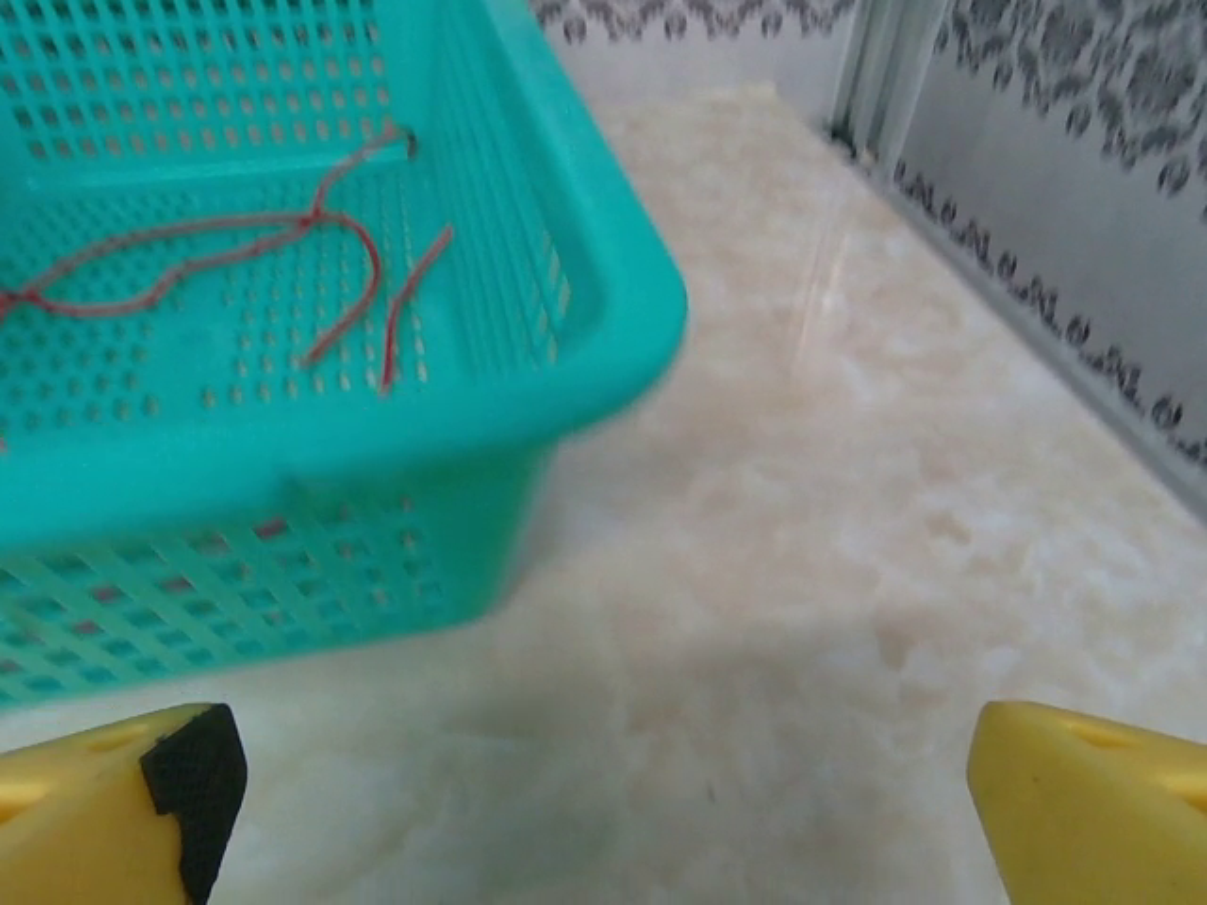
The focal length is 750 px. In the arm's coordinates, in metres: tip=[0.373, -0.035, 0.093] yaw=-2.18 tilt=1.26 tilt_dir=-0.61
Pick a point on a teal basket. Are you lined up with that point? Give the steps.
Teal basket: pixel (219, 504)
Where the gripper would land if it went straight down: below the image
Gap right in the image ≈ -0.048 m
Gap up in the image ≈ 0.019 m
Image right, in the arm's axes = (cos(yaw), sin(yaw)) = (cos(-2.18), sin(-2.18)) = (-0.572, -0.820)
Image up, in the arm's axes = (-sin(yaw), cos(yaw)) = (0.820, -0.572)
Move = gap right × image right + gap up × image up = -0.048 × (-0.572, -0.820) + 0.019 × (0.820, -0.572) = (0.043, 0.028) m
New position = tip + move = (0.373, -0.035) + (0.043, 0.028) = (0.416, -0.007) m
Distance to move = √(0.043² + 0.028²) = 0.051 m
Lined up (within 0.02 m)? 0.051 ≥ 0.02, so no
